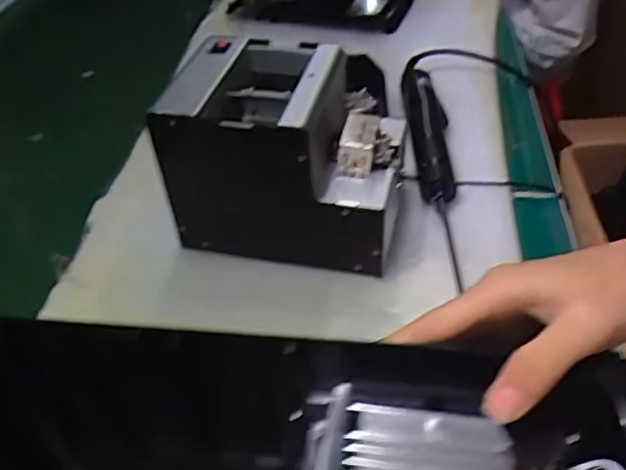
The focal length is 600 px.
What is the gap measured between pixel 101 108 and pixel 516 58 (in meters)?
0.72

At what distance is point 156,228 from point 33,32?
2.286 ft

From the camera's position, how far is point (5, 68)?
1.12m

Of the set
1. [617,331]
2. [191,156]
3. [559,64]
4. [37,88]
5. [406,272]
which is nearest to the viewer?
[617,331]

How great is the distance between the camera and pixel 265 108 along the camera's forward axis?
46.9 centimetres

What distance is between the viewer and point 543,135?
0.79 meters

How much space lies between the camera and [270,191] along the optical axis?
46.1cm

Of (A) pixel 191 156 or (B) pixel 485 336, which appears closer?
(B) pixel 485 336

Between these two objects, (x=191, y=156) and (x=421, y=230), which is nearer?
(x=191, y=156)

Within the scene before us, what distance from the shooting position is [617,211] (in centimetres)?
121.7

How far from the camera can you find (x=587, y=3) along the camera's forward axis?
3.903 feet

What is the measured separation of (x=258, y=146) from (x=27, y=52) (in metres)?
0.84

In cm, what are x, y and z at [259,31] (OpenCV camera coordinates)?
(-7.9, -30.1, 88.2)

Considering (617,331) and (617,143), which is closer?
(617,331)

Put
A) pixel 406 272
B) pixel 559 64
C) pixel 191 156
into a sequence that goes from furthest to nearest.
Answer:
pixel 559 64 > pixel 406 272 > pixel 191 156

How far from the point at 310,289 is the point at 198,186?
12.2cm

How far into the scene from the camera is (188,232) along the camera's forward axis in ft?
1.69

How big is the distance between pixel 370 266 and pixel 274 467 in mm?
187

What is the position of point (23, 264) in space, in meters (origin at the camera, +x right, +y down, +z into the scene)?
(-0.284, 0.029, 0.585)

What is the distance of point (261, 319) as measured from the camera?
477 millimetres

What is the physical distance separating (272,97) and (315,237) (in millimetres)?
119

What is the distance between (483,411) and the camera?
0.27 meters

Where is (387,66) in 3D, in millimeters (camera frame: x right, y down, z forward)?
(117, -266, 940)
